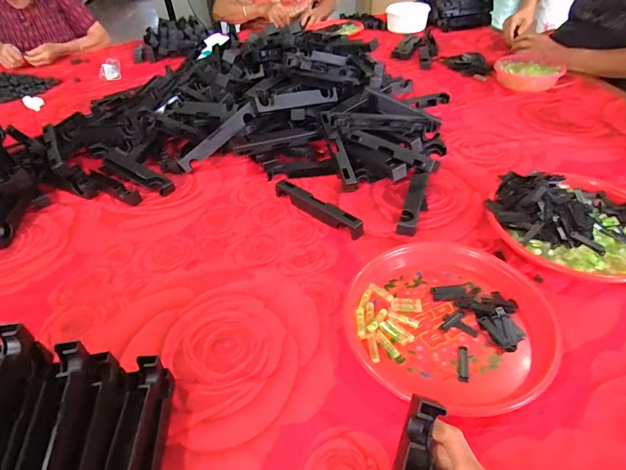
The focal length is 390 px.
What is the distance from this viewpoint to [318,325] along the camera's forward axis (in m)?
0.529

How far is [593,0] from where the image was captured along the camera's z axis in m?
1.080

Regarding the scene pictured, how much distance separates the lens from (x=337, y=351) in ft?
1.624

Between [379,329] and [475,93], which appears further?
[475,93]

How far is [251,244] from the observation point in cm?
66.3

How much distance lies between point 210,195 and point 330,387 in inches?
18.68

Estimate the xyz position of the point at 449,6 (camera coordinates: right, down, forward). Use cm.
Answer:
(48.3, -80.6, 136.0)

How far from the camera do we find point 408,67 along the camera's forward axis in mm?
1185

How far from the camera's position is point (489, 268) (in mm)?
547

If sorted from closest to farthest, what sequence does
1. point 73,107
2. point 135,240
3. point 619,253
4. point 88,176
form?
point 619,253
point 135,240
point 88,176
point 73,107

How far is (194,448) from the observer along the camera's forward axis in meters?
0.428

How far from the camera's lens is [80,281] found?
0.632 meters

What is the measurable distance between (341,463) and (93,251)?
54.8 centimetres

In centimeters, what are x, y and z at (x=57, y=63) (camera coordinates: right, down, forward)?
(-103.0, -68.9, 155.1)

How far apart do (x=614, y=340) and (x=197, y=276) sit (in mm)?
586

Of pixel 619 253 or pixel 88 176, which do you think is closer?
pixel 619 253

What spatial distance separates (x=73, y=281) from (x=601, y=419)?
0.745 m

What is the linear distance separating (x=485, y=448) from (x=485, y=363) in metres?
0.095

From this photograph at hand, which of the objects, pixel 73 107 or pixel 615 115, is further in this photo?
pixel 73 107

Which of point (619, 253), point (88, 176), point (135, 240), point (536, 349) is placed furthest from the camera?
point (88, 176)

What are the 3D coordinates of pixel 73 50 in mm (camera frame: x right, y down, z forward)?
(-983, -755, 1581)

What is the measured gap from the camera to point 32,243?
70.4cm

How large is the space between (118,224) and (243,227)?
0.244m
